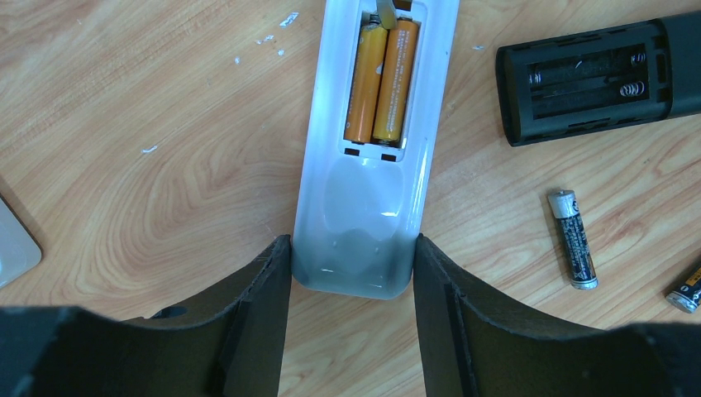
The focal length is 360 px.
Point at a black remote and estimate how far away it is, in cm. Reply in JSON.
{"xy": [595, 83], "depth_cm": 14.3}
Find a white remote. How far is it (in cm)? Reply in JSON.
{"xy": [364, 183], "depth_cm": 13.5}
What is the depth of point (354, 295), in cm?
14.4
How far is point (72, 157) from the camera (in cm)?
14.8
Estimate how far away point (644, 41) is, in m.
0.14
